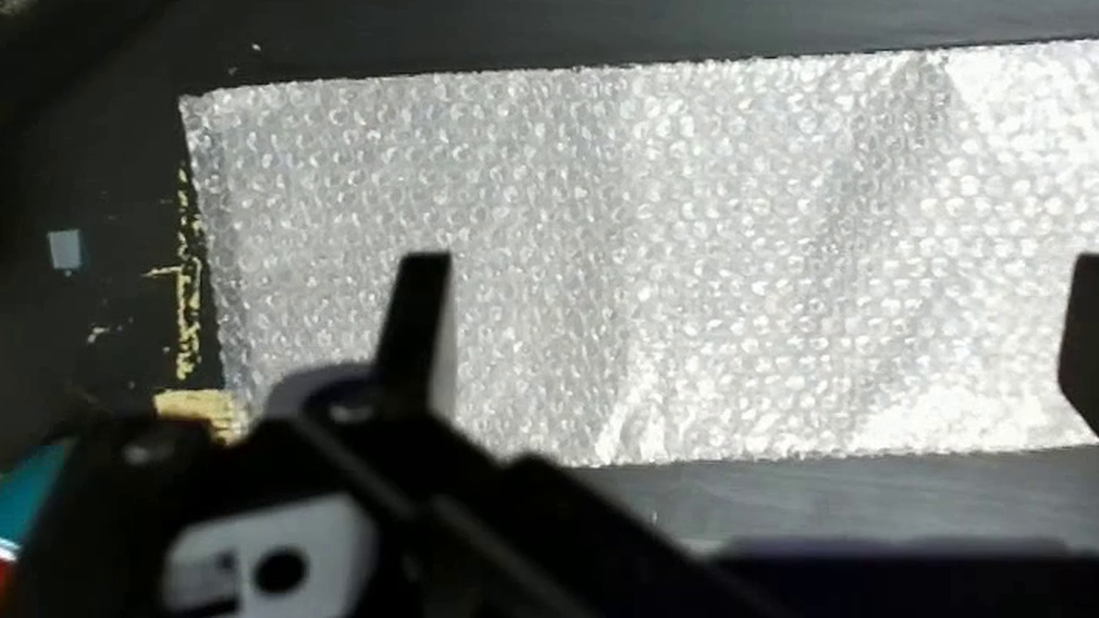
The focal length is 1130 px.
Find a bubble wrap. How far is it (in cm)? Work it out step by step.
Pixel: (547, 222)
Opposite edges: (715, 61), (739, 458)
Size in the image = √((739 - 715)² + (458 - 61)²) = 398 px
Actual size ≈ 21.4 cm
Depth = focal length × actual size / size in the image = 1130 × 21.4 / 398 = 60.8 cm
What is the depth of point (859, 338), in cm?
58.4
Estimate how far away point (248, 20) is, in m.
0.55
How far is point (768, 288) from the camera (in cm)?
57.6
